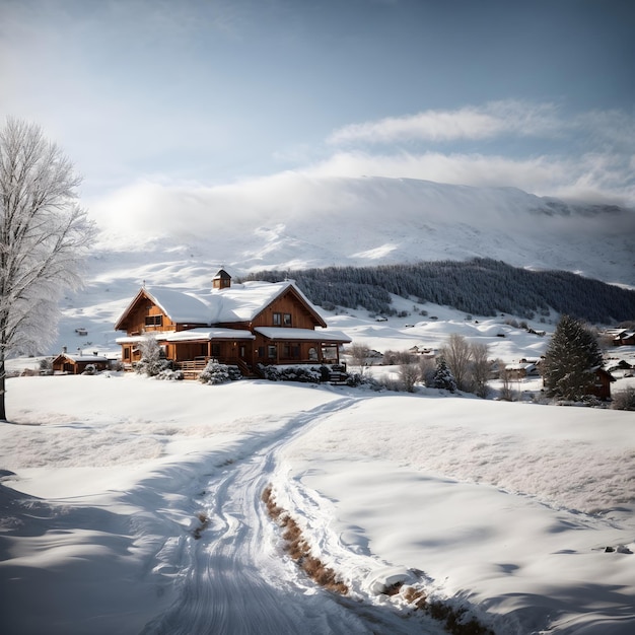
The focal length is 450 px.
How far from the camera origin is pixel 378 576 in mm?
6582

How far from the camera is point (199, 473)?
13.8 metres

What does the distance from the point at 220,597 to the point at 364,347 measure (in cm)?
6037

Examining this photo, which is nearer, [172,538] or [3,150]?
[172,538]

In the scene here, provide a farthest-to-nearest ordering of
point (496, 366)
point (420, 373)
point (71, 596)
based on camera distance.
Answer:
point (496, 366) > point (420, 373) > point (71, 596)

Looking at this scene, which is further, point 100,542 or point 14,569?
point 100,542

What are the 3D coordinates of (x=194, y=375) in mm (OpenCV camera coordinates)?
(-10162, 4809, 37031)

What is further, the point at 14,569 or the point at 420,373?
the point at 420,373

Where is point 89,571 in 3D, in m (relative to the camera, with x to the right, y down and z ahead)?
(-2.98, 3.33, 5.89)

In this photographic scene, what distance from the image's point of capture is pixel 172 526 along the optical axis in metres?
9.08

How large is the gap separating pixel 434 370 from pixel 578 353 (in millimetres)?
13703

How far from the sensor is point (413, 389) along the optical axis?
133 ft

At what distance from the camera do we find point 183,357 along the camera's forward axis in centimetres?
4103

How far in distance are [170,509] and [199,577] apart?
3.67m

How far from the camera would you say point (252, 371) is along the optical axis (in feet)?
129

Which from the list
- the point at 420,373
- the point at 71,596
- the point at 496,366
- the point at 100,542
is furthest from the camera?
the point at 496,366

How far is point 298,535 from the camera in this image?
29.4ft

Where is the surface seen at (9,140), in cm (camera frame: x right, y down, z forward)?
(-1435, -825, 2094)

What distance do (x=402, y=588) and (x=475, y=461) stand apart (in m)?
7.62

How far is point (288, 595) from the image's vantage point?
6562 mm

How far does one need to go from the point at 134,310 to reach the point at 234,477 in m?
37.4

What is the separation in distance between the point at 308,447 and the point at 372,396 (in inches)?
646

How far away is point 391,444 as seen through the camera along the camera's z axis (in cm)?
1603
